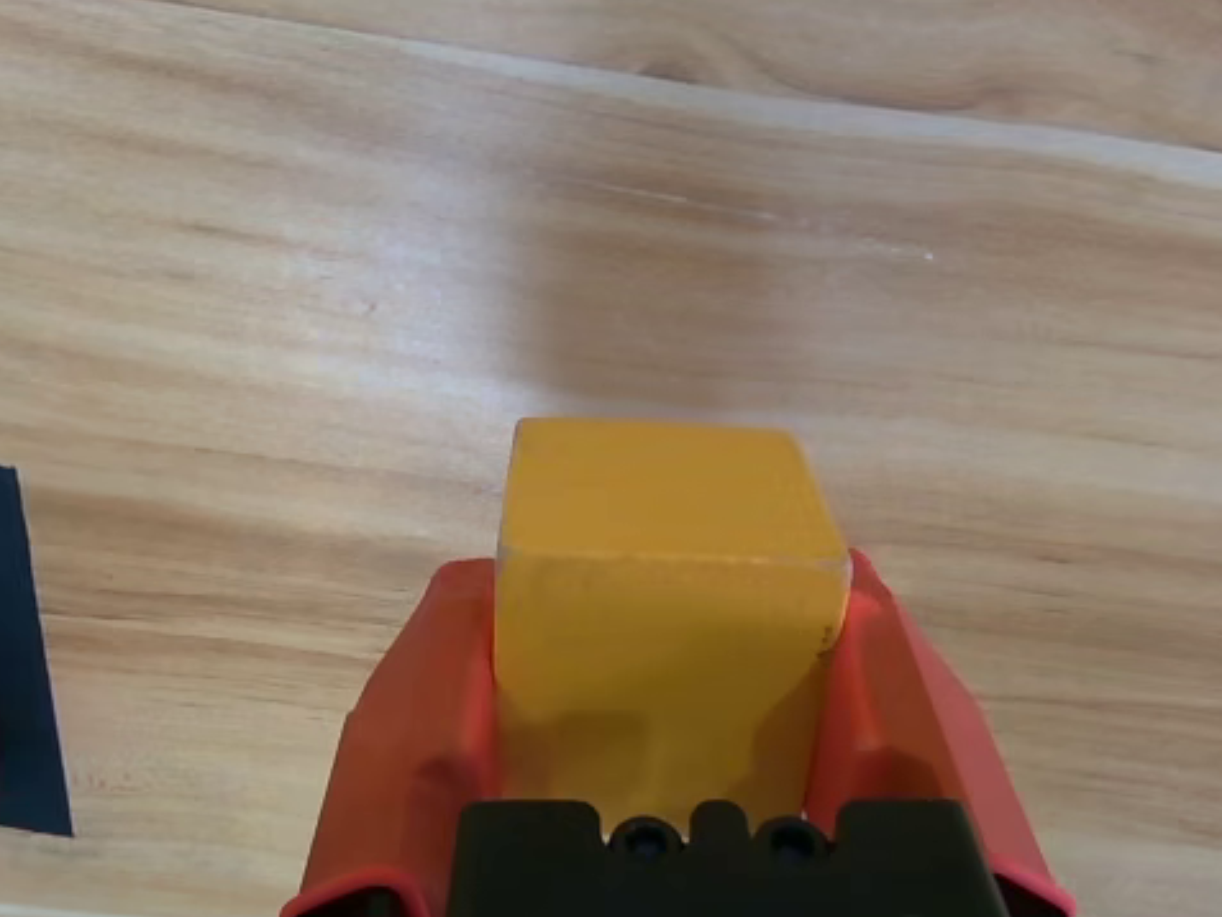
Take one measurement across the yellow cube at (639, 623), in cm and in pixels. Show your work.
Actual span ~ 4.0 cm
Edges: (495, 623), (839, 623)
Span in pixels = 839 - 495 = 344 px
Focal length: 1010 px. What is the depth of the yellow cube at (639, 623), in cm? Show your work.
Depth = focal length * actual span / span in pixels = 1010 * 4.0 / 344 = 11.7 cm
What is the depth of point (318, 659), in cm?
22.0
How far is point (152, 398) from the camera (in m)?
0.19
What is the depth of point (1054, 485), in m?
0.20
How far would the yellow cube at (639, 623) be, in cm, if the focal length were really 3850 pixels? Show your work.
Depth = focal length * actual span / span in pixels = 3850 * 4.0 / 344 = 44.8 cm
